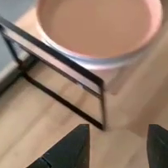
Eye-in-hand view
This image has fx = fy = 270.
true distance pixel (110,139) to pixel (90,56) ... 19.4 cm.
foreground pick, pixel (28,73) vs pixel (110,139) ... Pixel (110,139).
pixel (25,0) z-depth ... 199.4 cm.
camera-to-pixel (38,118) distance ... 51.6 cm.
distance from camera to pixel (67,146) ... 8.3 cm.
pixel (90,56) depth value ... 35.2 cm.
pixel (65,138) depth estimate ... 9.0 cm.
